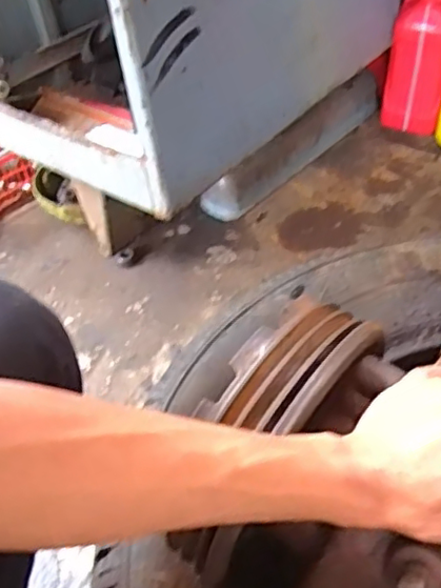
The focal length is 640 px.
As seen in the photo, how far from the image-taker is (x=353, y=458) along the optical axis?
1.198 ft

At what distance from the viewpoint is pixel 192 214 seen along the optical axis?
1.092 metres

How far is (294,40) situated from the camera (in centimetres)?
88.2

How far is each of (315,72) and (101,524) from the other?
0.804 metres

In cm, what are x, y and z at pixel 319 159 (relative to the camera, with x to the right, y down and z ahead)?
(19.0, -26.1, 119.2)

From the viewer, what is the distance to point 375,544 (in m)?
0.386

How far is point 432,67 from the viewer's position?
3.660ft

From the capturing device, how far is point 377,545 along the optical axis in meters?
0.385

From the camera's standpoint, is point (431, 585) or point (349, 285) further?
point (349, 285)

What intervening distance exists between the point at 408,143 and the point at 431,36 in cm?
20.0

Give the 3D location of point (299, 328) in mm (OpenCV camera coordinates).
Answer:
(55, 22, 441)

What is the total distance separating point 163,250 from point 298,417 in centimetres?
67.7

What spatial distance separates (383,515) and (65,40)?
892 mm

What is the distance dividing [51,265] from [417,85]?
0.737 m

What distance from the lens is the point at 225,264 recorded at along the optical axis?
100.0cm

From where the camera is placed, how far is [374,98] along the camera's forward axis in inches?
49.57

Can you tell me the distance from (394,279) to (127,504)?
1.540 feet

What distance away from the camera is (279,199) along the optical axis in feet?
3.614

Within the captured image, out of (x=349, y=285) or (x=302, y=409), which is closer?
(x=302, y=409)

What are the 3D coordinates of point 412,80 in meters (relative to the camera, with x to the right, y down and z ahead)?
(0.356, -0.399, 1.142)
